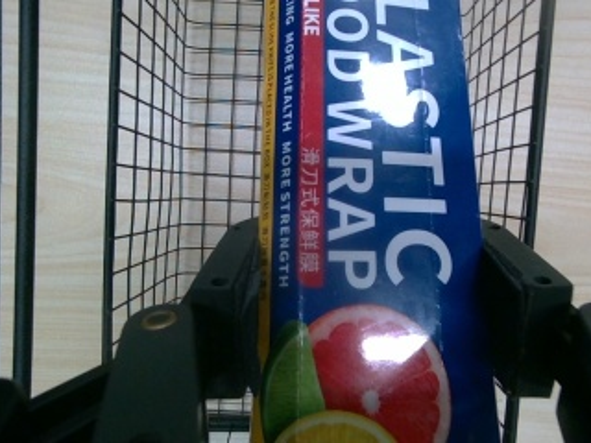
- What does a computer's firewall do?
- Blocks unwanted network traffic
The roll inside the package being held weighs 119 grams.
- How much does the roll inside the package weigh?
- The roll weighs 119 grams.
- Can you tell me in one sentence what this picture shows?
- A black gripper is holding a long blue box of plastic food wrap over a black wire basket on a light wood-grain surface.
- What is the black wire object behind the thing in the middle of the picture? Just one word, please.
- Basket
- Which one is less deep in the scene, the long blue plastic wrap box at (377, 229) or the point at (237, 196)?
- The long blue plastic wrap box at (377, 229), I think.
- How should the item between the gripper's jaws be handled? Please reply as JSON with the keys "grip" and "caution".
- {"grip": "hold it across its narrow sides with gentle, even pressure", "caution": "avoid crushing the cardboard and watch for the slide cutter"}
- Quick one: the point at (296, 299) or the point at (577, 244), which is farther out from the camera?
- The point at (577, 244), it's more distant.
